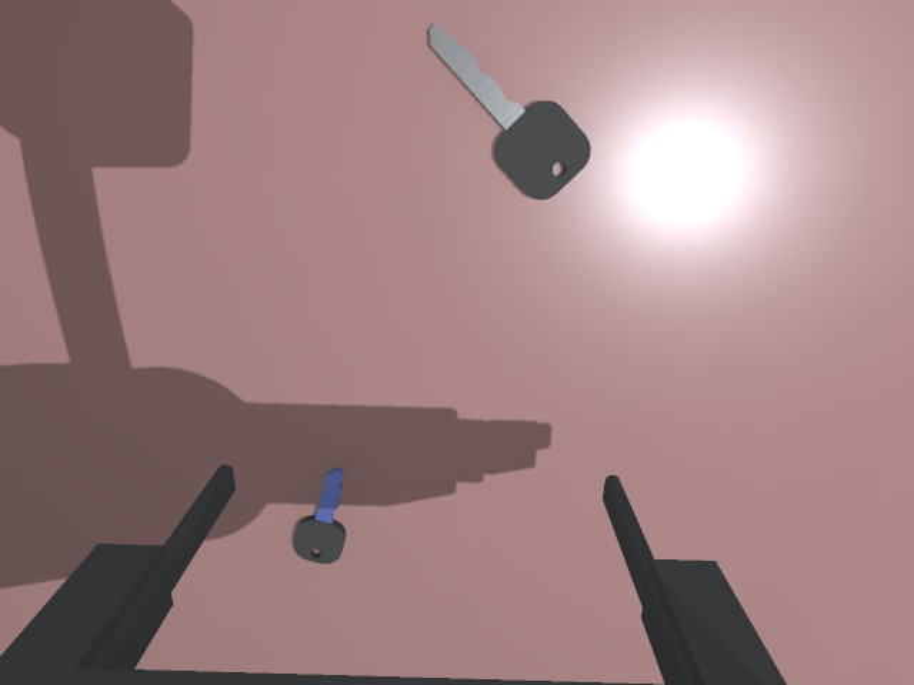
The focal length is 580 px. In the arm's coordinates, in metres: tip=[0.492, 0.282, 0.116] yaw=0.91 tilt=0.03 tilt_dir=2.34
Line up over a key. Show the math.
Key: at (323, 525)
Spot straight below the gripper: (425, 428)
Offset right in the picture ≈ -0.037 m
Offset up in the picture ≈ -0.039 m
Picture right, in the arm's axes = (cos(yaw), sin(yaw)) = (cos(0.91), sin(0.91)) = (0.614, 0.790)
Picture up, in the arm's axes = (-sin(yaw), cos(yaw)) = (-0.790, 0.614)
Move = offset right × picture right + offset up × picture up = -0.037 × (0.614, 0.790) + (-0.039) × (-0.790, 0.614) = (0.008, -0.053) m
Goal = tip + move = (0.492, 0.282) + (0.008, -0.053) = (0.500, 0.229) m
Length of the move = √(0.008² + (-0.053)²) = 0.054 m
Lined up before the move (within 0.02 m)? 0.054 ≥ 0.02, so no
